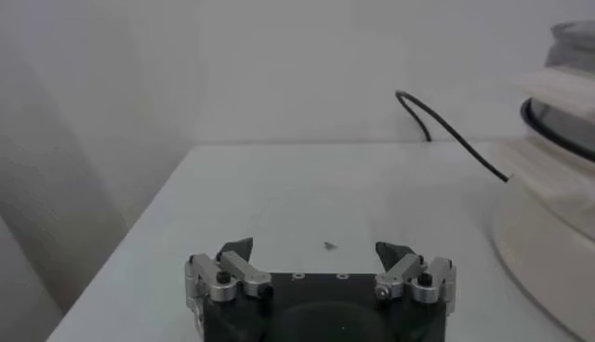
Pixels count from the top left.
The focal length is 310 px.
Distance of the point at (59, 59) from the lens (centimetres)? About 50.4 cm from the camera.
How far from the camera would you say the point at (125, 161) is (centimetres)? I'd estimate 59.9 cm.
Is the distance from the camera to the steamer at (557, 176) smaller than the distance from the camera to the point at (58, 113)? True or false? true
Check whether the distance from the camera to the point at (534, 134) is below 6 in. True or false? false
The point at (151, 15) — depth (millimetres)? Roughly 473 mm from the viewpoint.
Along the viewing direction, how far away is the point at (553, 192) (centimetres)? Estimated at 21.2 cm.
